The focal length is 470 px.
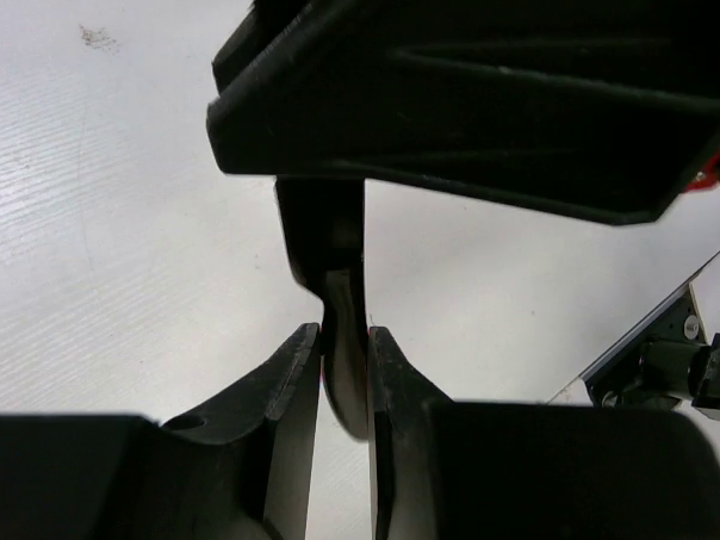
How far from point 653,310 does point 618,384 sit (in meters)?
0.108

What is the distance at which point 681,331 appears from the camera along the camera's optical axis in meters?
0.556

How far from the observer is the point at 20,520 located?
0.029 m

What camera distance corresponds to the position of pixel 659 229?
54.7 cm

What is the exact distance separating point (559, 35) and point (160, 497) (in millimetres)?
76

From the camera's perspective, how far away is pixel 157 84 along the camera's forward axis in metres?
0.310

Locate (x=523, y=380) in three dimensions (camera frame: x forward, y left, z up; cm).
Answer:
(45.7, -16.2, -11.0)

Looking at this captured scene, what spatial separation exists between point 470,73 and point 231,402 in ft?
0.223

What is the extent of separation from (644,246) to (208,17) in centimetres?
50.4

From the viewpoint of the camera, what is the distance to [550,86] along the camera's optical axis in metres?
0.071

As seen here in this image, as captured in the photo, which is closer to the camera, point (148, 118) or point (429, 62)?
point (429, 62)

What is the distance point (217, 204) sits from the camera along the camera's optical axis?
32.8 centimetres

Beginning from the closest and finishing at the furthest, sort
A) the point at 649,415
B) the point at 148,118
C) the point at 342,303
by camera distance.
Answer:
1. the point at 649,415
2. the point at 342,303
3. the point at 148,118

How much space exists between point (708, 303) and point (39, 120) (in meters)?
0.723

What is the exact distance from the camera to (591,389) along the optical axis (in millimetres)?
490

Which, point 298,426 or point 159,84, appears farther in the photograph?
point 159,84

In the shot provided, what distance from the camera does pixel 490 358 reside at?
43.8 centimetres

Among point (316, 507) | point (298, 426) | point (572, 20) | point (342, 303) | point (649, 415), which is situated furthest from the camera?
point (316, 507)

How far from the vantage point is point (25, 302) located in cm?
27.9

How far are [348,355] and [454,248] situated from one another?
0.292 meters

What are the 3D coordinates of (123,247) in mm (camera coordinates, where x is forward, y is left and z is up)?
(302, 154, 15)

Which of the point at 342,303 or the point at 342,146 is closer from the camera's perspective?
the point at 342,146

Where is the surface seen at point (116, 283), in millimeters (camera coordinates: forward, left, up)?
(300, 158, -9)
